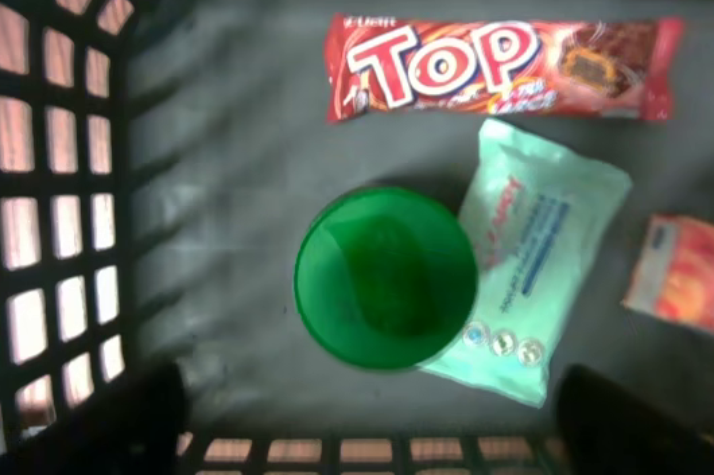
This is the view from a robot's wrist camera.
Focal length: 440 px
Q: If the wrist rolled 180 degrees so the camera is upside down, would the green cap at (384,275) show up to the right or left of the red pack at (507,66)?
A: right
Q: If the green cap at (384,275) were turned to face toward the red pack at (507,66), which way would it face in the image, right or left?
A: right
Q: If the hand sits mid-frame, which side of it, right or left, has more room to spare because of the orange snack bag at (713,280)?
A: left
